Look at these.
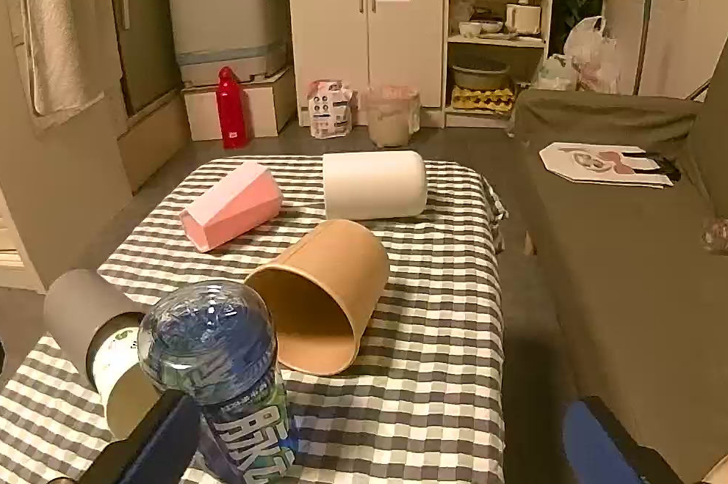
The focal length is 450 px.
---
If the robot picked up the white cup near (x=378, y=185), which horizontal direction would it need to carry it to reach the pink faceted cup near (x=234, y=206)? left
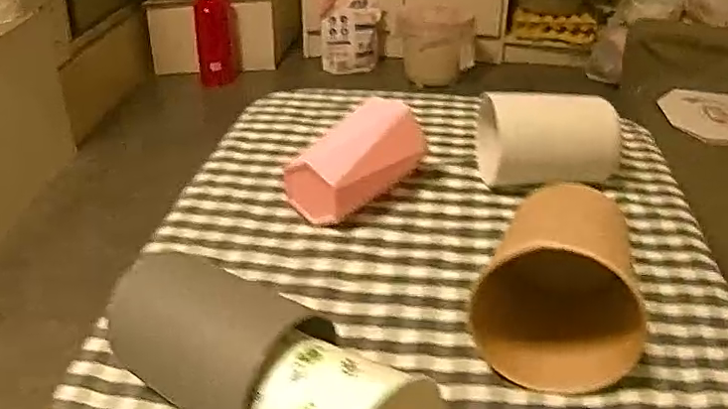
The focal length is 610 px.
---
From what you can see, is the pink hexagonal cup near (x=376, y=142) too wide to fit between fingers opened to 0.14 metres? No
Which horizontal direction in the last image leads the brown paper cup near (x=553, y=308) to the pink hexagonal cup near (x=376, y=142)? left
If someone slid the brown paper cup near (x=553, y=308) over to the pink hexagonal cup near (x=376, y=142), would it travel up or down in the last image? up
